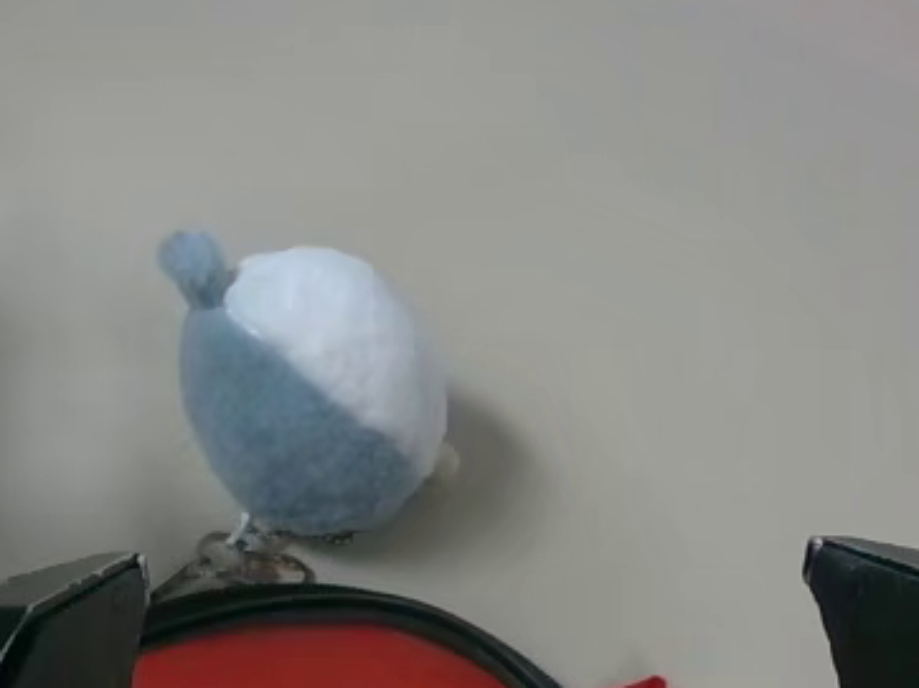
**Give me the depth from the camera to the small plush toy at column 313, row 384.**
0.250 m

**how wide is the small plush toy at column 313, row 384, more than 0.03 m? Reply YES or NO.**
YES

